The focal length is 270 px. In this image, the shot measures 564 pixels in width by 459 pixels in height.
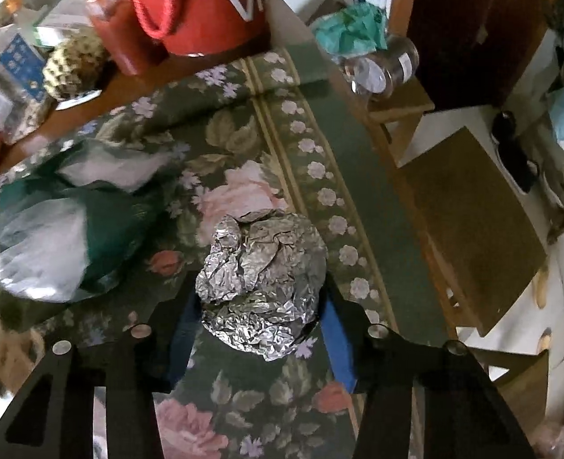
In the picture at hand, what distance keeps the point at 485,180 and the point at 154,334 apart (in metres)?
0.581

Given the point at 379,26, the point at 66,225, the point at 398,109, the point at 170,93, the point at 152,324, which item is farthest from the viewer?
the point at 398,109

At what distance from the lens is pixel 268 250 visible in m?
0.098

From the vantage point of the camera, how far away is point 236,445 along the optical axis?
12.0 cm

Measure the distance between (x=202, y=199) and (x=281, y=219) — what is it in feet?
0.248

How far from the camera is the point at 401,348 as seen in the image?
0.071m

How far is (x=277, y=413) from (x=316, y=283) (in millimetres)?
84

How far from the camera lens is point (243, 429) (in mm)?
123

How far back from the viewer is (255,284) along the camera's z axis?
93 mm

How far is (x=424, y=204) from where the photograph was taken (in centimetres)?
42.5

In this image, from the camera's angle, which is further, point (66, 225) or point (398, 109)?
point (398, 109)

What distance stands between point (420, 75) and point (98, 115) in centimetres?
130.3

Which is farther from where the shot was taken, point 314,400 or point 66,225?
point 314,400

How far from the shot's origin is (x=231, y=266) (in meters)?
0.097

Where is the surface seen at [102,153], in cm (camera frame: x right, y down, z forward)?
(-12.5, -5.2, 15.6)

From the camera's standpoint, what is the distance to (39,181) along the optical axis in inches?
4.52

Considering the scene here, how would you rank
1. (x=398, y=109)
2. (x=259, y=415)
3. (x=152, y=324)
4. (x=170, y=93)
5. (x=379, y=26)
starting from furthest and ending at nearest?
(x=398, y=109)
(x=379, y=26)
(x=170, y=93)
(x=259, y=415)
(x=152, y=324)

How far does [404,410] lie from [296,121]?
0.171m

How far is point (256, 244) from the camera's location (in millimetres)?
99

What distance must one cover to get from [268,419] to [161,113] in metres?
0.215

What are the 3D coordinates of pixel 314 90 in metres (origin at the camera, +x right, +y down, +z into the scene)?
(0.026, -0.101, 0.182)

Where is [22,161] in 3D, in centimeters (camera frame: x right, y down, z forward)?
(-26.7, -6.6, 18.1)

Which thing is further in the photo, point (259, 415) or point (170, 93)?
point (170, 93)
